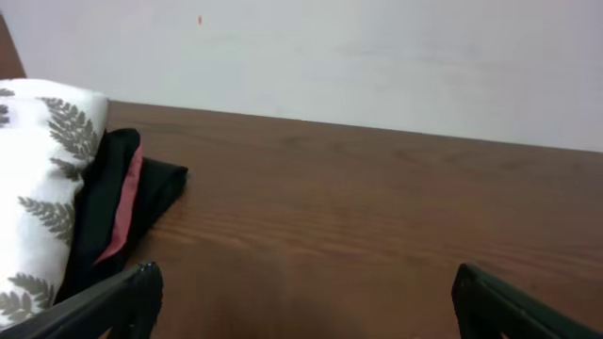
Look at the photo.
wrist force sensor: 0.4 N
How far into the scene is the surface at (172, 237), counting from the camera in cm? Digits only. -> 32.5
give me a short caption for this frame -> A robot gripper over a mostly bare brown wooden surface, with some fabric items at the left edge.
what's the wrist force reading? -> The wrist force sensor reads 0.4 N.
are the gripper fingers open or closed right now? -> open
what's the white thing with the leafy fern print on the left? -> a piece of patterned fabric
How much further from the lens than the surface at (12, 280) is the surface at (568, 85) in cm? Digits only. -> 39.4
